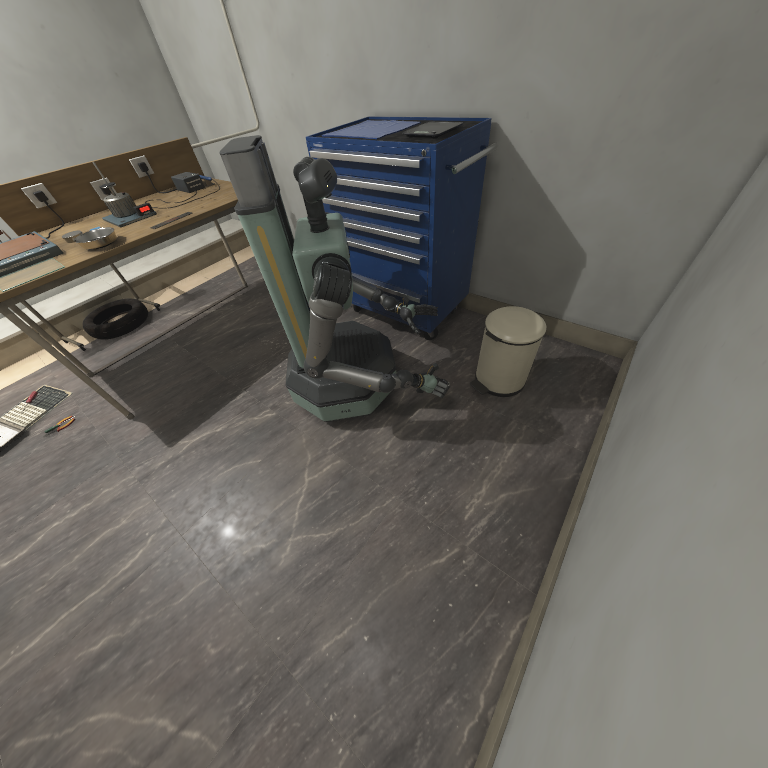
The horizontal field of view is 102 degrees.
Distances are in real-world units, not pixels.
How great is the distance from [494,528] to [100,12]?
3733mm

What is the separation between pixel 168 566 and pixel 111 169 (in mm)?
1965

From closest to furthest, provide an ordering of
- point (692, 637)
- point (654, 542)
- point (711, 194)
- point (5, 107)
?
point (692, 637) → point (654, 542) → point (711, 194) → point (5, 107)

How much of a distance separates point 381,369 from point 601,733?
1.19 m

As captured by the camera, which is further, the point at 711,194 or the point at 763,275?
the point at 711,194

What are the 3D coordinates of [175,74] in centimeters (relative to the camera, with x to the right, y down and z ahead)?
(-155.3, -230.6, 229.6)

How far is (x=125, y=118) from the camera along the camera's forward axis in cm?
223.0

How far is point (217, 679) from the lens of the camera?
3.028 ft

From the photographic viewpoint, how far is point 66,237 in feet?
4.43

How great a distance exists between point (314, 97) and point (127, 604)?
2.54 meters

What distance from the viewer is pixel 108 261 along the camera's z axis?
51.76 inches

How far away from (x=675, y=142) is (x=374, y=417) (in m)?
1.52

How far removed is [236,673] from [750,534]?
4.103 feet

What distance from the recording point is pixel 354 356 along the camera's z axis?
1442 millimetres

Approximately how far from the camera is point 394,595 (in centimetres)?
102.4

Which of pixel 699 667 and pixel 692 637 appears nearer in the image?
pixel 699 667

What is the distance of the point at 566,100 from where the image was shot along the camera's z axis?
1.16 m

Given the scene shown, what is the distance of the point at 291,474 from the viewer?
1.35m

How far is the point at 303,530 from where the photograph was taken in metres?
1.19

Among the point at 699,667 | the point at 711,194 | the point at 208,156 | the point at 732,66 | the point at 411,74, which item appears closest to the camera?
the point at 699,667

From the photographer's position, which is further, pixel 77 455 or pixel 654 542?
pixel 77 455

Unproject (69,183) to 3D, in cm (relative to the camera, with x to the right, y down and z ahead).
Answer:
(-155.1, -98.9, 152.0)

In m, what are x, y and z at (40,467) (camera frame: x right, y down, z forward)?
(-1.660, 0.404, 1.489)
